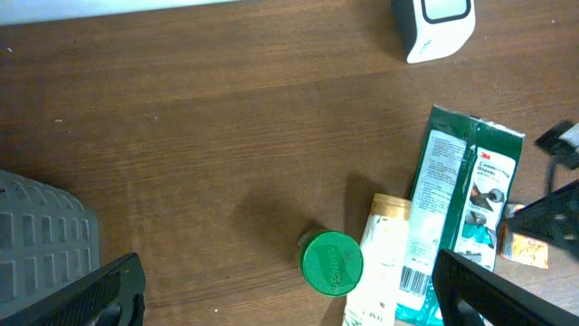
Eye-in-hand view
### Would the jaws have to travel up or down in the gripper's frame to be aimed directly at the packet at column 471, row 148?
down

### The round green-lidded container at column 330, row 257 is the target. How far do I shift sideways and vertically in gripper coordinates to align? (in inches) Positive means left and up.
[-1.7, -6.0]

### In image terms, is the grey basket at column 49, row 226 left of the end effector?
Yes.

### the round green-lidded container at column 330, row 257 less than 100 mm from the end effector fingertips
No.

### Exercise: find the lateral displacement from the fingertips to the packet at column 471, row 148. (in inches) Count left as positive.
-10.4

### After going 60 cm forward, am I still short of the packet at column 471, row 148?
No.

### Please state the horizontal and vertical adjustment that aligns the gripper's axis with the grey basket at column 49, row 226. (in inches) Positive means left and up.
[8.4, -3.6]

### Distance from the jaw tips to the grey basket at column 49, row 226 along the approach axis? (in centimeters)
13.6

